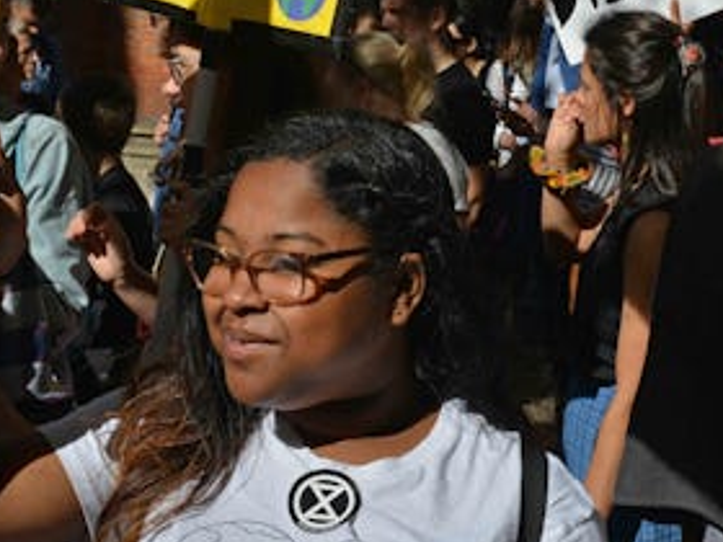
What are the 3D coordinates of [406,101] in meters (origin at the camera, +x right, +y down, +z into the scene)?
(0.14, -0.52, 6.93)

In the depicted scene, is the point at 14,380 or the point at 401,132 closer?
the point at 401,132

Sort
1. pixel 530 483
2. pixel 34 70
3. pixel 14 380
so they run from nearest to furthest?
1. pixel 530 483
2. pixel 14 380
3. pixel 34 70

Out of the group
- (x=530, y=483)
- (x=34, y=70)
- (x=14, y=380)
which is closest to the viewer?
(x=530, y=483)

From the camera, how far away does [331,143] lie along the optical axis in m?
2.72

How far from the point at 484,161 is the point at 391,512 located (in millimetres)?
4852

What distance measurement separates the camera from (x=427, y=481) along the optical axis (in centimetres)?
259

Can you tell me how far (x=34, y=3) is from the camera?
11.4m

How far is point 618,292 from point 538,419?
171 centimetres

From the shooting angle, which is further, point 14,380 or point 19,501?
point 14,380

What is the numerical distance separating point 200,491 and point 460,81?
5.19 m

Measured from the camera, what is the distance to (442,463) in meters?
2.62

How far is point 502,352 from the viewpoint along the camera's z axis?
2783mm

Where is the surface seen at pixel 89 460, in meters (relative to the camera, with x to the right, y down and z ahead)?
(-0.34, 0.23, 2.85)

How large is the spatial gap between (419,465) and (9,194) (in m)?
0.65

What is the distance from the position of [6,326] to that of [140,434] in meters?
1.19

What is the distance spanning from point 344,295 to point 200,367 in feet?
0.81

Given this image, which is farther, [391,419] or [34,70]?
[34,70]

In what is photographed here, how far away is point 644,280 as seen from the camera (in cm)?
499

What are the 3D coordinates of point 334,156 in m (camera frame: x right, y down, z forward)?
(-0.03, -0.14, 2.70)

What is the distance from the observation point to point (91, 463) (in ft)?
9.34

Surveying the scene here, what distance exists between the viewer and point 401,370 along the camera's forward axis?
8.83ft

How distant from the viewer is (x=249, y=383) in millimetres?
2602
